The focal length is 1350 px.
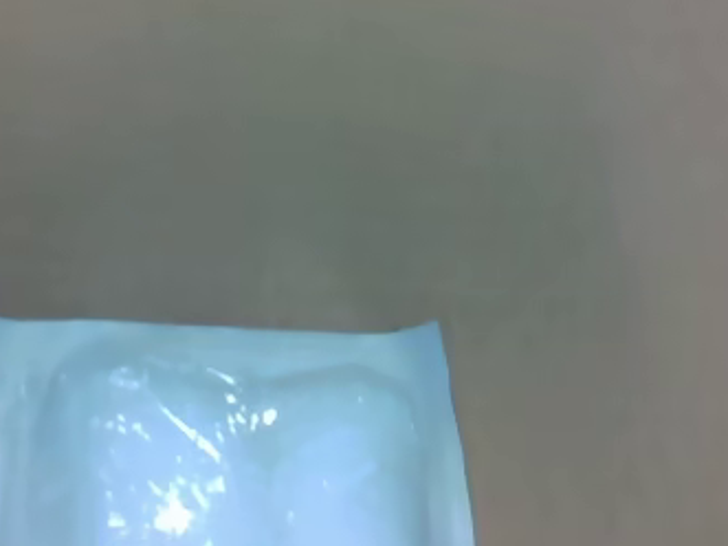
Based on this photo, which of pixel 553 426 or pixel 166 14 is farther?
pixel 166 14

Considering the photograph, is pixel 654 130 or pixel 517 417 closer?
pixel 517 417

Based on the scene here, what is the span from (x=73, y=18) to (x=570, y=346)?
10.4 centimetres

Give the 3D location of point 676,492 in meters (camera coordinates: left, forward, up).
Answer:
(-0.047, 0.210, -0.033)

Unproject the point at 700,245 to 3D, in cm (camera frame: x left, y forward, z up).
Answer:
(-5.7, 23.2, 0.5)

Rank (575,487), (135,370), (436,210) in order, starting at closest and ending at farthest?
(135,370), (575,487), (436,210)

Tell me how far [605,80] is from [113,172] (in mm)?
91

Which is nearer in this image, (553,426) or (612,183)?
(553,426)

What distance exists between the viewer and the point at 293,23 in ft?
0.802

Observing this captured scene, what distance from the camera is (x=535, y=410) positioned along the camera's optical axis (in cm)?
21.3

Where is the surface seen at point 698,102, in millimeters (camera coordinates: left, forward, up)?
(-60, 248, 31)

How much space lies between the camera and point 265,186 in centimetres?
22.6

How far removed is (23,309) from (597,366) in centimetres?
9.1

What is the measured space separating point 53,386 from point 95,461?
0.047 feet

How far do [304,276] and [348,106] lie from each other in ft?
0.116

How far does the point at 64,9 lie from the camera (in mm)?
239

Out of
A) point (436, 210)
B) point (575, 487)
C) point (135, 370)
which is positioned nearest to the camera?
point (135, 370)

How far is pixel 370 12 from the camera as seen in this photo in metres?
0.248

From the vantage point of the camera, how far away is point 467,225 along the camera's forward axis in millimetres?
228

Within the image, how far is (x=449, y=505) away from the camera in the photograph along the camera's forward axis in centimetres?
20.0

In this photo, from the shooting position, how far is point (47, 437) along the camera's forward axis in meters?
0.168

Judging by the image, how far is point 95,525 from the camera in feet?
0.520

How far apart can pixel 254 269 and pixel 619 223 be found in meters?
0.063
